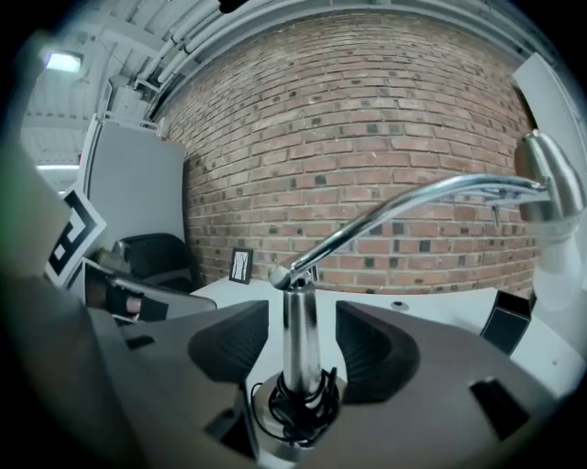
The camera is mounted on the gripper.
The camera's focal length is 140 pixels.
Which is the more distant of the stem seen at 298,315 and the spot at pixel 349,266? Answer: spot at pixel 349,266
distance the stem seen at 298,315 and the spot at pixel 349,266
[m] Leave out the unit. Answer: 0.412
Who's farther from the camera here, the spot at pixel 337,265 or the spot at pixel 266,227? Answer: spot at pixel 266,227
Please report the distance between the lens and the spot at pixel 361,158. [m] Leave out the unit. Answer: 0.403
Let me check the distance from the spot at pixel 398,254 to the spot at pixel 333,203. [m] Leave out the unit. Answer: 0.280
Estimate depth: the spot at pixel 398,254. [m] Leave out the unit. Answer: 0.399
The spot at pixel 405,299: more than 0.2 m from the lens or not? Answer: Yes
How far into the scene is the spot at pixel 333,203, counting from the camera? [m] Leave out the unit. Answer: 0.456
